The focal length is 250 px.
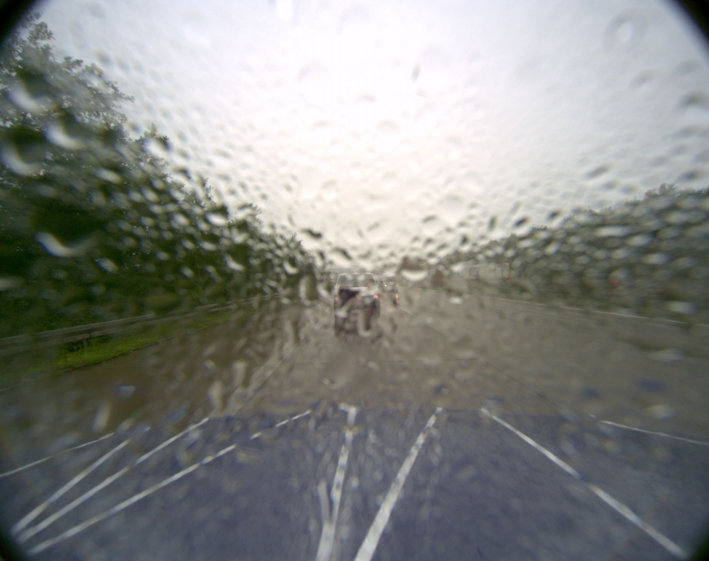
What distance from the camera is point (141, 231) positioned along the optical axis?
1125 centimetres

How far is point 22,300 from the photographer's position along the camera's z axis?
712 cm

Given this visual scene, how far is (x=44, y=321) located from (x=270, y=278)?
20.7 meters

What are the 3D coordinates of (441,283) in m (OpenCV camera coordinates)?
(12.02, 0.09, 34.98)

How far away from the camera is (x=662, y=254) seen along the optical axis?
105ft

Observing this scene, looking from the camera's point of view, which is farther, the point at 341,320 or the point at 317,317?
the point at 317,317

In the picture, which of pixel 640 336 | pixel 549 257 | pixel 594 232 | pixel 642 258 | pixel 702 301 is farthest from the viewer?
pixel 549 257

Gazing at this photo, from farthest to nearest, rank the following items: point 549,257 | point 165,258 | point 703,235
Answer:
point 549,257 → point 703,235 → point 165,258

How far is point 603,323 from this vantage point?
26.6 ft

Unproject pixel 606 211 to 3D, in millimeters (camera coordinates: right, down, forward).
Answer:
(42545, -12193, 42252)

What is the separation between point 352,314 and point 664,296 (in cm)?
1180

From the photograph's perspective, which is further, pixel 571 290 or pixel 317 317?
pixel 571 290

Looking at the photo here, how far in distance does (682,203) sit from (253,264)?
4942cm

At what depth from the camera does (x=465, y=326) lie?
331 inches

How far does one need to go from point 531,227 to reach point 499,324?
66.2 m

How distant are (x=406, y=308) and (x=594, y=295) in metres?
8.66

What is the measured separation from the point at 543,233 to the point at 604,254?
15268mm

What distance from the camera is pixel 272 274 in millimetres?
27952

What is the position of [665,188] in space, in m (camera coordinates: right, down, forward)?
(38.68, -11.78, 31.14)

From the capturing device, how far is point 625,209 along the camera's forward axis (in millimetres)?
35327

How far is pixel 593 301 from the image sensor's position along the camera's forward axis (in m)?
12.2

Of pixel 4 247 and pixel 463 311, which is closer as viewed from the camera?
pixel 4 247

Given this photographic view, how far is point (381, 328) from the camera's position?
8.39 meters
